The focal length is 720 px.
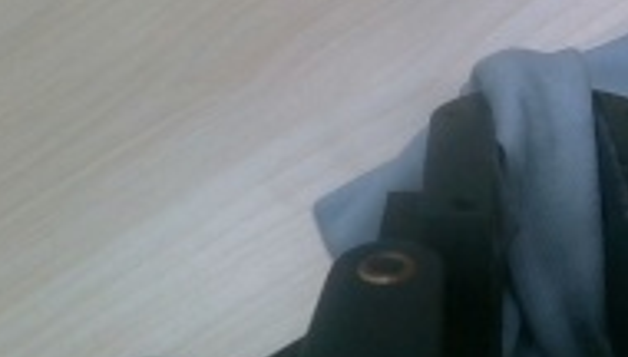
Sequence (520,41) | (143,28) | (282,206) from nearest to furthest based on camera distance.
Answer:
(520,41) < (282,206) < (143,28)

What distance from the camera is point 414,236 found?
8.0cm

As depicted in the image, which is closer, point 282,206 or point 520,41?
point 520,41

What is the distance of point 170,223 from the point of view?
0.996 feet

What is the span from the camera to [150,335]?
0.302 metres

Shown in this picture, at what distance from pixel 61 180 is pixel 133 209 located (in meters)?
0.034

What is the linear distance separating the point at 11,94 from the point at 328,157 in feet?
0.452

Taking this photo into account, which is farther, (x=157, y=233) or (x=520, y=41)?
(x=157, y=233)

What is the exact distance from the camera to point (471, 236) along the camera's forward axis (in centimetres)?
7.8

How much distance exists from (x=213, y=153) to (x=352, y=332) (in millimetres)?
241

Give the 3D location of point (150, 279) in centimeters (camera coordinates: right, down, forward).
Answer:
(-6.1, 3.8, 30.4)

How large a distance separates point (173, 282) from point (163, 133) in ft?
0.194

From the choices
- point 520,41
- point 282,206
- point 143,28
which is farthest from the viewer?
point 143,28

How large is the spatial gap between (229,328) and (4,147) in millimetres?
122

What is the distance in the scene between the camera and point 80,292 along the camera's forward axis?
311 millimetres

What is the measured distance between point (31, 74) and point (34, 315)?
0.321 feet

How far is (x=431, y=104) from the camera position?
0.280 m

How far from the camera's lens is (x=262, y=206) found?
0.294 meters

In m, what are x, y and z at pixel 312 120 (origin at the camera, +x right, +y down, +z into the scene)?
(0.000, -0.023, 0.292)

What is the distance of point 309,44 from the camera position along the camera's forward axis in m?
0.295

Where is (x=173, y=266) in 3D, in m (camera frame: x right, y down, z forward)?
(-0.052, 0.033, 0.302)

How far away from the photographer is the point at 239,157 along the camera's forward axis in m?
0.298
